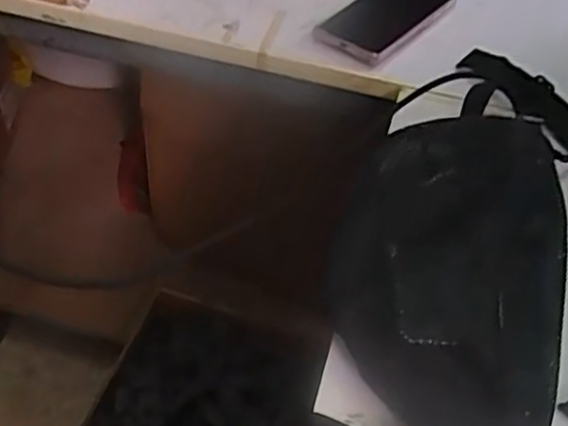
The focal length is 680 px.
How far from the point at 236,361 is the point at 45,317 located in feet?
1.536

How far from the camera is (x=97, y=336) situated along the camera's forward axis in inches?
47.60

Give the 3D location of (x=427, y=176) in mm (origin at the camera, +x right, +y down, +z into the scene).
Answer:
(106, -24, 516)

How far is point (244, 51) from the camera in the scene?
0.681 meters

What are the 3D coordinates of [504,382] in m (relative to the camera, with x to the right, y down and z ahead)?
(0.127, 0.099, 0.384)

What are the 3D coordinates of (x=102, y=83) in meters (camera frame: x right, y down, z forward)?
(-0.415, -0.285, 1.587)

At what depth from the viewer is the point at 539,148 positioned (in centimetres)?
47.2

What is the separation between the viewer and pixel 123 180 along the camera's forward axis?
4.711 feet

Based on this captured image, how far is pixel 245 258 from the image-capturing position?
1136 millimetres

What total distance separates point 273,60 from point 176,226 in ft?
1.776

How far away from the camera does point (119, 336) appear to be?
3.949 feet

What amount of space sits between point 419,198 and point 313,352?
17.22 inches

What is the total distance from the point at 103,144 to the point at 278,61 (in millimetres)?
959

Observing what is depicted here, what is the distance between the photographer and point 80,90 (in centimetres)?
162.4

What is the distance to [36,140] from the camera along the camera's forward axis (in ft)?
5.314

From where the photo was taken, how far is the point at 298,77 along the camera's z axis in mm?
700

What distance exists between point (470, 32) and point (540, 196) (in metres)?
0.453
